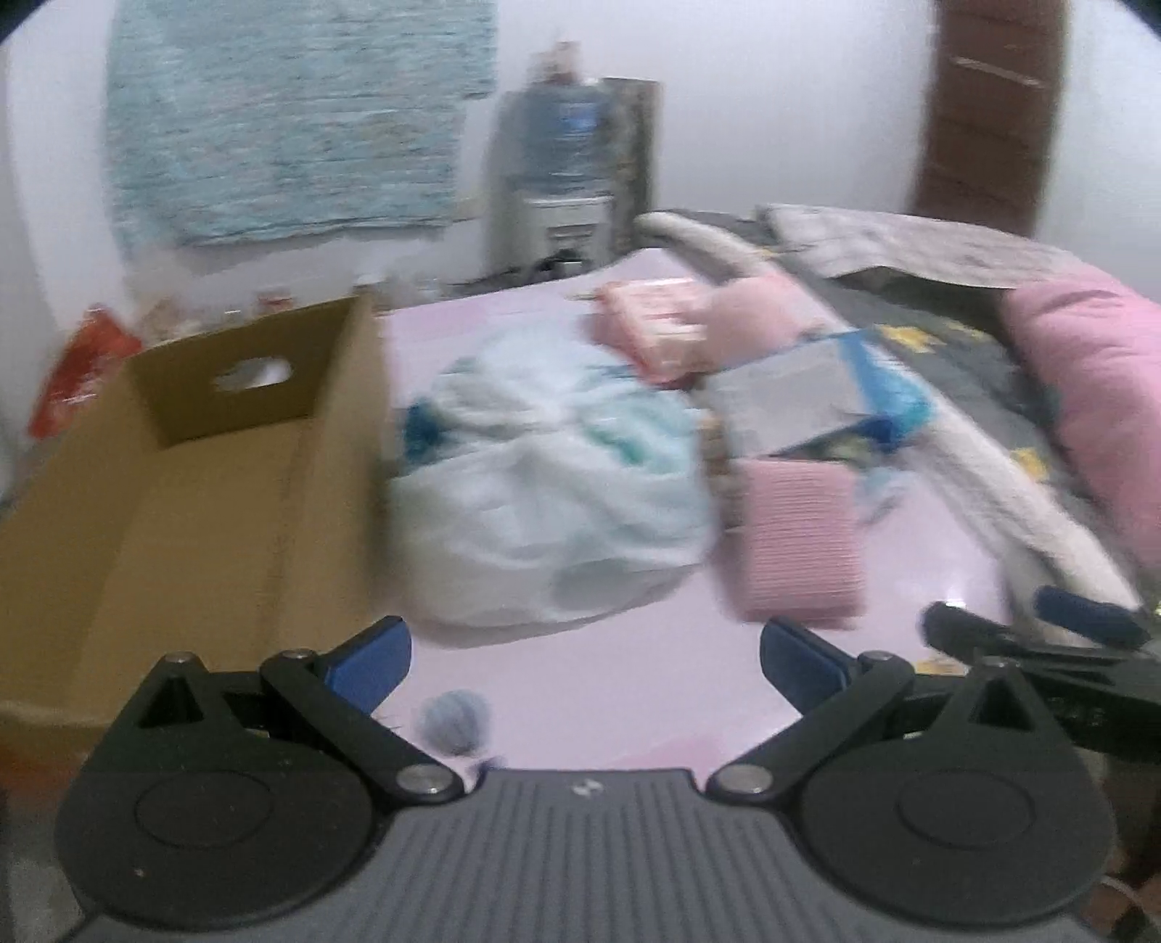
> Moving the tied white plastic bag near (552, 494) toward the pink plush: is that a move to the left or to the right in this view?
right
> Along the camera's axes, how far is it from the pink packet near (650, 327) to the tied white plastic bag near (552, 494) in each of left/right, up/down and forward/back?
80 mm left / 163 mm down / 205 mm back
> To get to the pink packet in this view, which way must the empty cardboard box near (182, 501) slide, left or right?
right
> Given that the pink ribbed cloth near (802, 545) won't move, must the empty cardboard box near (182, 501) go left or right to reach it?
right
